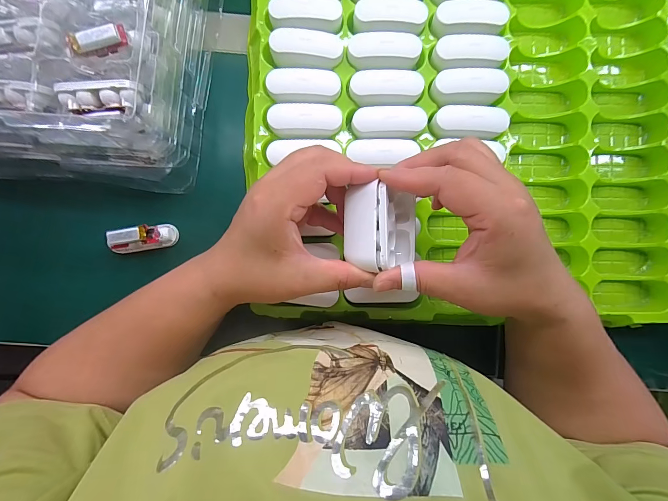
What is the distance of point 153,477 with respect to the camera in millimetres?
159

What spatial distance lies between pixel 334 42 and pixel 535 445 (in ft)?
1.110

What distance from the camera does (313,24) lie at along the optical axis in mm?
298

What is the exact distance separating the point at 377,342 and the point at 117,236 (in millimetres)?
245

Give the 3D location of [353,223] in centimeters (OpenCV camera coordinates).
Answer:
(1.4, -1.9, 23.4)

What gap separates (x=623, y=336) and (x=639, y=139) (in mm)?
217

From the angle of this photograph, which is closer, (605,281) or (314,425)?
(314,425)

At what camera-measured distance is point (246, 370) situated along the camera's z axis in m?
0.214

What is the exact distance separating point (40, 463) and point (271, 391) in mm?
125

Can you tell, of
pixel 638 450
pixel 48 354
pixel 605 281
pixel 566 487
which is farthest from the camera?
pixel 605 281

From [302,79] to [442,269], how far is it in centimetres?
20.5

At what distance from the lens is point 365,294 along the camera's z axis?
29.5 centimetres

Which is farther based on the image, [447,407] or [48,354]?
[48,354]

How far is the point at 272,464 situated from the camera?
17.6 centimetres

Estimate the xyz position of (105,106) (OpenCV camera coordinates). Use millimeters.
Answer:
(-175, -111, 254)

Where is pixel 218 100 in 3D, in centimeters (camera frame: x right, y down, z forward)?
(-11.9, -15.5, 34.1)

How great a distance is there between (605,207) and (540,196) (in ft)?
0.207

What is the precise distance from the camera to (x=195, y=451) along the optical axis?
166mm

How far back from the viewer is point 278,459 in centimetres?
17.9

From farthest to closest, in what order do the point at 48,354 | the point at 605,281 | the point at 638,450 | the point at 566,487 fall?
1. the point at 605,281
2. the point at 48,354
3. the point at 638,450
4. the point at 566,487

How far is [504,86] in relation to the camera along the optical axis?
11.66 inches

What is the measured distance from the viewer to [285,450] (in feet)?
0.603

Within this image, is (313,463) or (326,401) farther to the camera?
(326,401)
